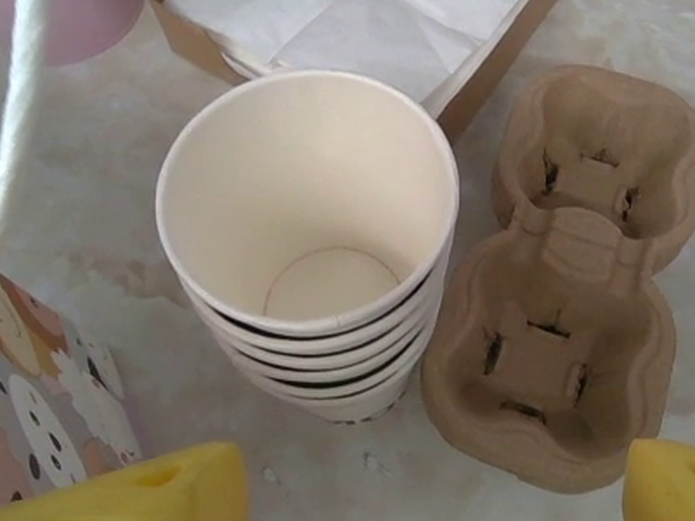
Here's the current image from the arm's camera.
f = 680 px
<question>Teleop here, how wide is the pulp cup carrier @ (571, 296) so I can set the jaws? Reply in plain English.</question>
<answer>Looks like 9.2 cm.</answer>
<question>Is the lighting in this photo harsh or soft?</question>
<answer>Soft and fairly dim</answer>
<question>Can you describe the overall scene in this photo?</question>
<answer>A stack of white paper cups stands on a pale, marbled surface beside a brown moulded drink carrier. Behind the cups is a brown box holding white paper, and a patterned item sits at the left. Two yellow gripper tips show at the bottom edge.</answer>
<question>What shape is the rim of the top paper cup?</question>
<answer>Round</answer>
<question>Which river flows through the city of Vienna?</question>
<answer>The Danube flows through Vienna.</answer>
